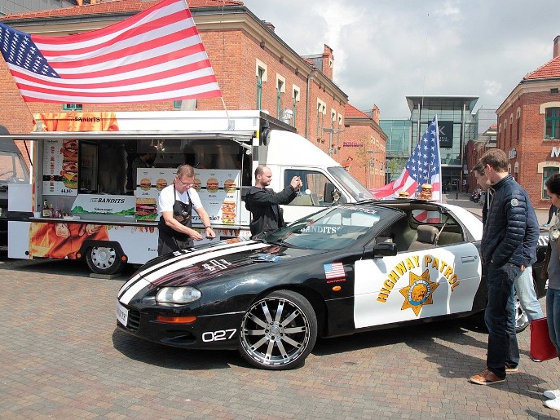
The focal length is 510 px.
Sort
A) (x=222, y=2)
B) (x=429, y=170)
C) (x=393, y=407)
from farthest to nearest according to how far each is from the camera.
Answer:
(x=222, y=2) → (x=429, y=170) → (x=393, y=407)

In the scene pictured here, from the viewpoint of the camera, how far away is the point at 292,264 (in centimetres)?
472

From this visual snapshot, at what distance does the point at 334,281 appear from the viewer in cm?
477

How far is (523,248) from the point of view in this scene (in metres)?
4.18

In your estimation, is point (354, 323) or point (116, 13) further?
point (116, 13)

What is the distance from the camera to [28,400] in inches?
156

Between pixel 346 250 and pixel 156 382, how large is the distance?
81.6 inches

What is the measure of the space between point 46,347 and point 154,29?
554 centimetres

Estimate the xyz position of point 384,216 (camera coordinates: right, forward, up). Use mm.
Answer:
(1116, 5447, -70)

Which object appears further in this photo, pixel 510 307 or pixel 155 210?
pixel 155 210

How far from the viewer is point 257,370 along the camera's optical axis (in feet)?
15.1

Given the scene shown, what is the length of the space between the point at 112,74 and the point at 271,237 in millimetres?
5038

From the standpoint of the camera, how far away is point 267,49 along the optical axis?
21036mm

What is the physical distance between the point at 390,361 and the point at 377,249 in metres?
1.09

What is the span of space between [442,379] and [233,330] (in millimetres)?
1883

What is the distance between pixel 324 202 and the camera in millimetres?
8474

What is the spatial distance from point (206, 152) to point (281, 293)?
485cm

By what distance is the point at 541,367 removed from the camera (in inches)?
188

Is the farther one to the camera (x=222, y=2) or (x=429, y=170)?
(x=222, y=2)

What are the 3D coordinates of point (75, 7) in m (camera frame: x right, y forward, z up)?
(-9.34, 24.02, 9.24)

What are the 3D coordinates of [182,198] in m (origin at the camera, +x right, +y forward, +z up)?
(-1.16, 6.26, 0.14)

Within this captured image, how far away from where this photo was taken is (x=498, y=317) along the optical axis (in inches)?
167

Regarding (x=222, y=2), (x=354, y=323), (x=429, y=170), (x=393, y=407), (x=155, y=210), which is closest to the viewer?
(x=393, y=407)
